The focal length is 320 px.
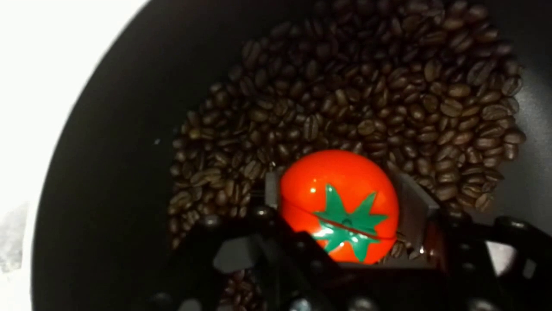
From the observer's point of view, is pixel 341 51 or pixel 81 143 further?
pixel 341 51

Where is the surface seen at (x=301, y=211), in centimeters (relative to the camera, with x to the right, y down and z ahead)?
(1.2, 2.5, 14.6)

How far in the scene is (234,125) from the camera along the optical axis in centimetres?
17.8

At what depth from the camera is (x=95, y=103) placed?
0.314ft

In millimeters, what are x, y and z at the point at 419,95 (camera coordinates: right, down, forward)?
(75, -32, 165)

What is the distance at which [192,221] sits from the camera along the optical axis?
0.610ft

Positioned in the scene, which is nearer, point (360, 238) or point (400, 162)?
point (360, 238)

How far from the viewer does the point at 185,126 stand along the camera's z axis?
6.77 inches

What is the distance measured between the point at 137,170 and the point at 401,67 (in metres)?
0.141

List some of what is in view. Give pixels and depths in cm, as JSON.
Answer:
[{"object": "brown coffee beans", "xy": [336, 103], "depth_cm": 17.3}, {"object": "tomato", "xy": [340, 203], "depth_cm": 14.5}]

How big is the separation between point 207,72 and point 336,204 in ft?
0.286

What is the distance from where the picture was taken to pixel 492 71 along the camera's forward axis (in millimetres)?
157

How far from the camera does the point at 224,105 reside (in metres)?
0.174

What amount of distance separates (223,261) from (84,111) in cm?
6.6

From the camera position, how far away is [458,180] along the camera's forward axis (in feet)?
0.562

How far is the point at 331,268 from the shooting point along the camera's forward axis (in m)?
0.088

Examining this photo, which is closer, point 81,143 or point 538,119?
point 81,143

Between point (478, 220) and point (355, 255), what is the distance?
0.268 ft
